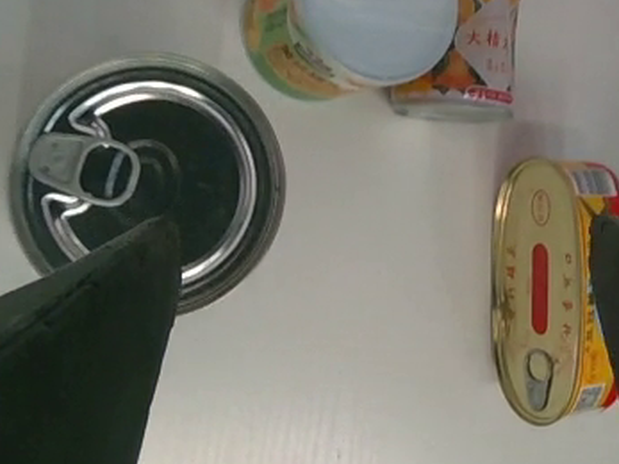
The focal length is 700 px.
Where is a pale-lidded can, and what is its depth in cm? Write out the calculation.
Position in the image: (552, 354)
Endpoints: (547, 424), (563, 161)
Span in pixels = sqrt((563 - 547)^2 + (424 - 161)^2) = 263 px
Physical span: about 14.1 cm
Distance = focal length * physical span / span in pixels = 700 * 14.1 / 263 = 37.5 cm
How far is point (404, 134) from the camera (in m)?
0.391
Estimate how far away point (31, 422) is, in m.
0.088
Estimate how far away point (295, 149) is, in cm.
36.0
